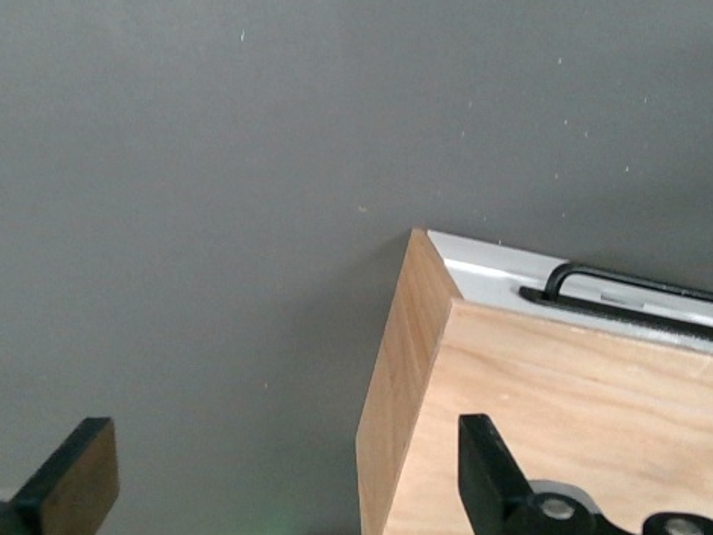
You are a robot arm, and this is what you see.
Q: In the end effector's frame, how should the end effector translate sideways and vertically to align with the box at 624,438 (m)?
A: 0.228 meters right; 0.112 meters down
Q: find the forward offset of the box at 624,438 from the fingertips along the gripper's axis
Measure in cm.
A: 25.5 centimeters
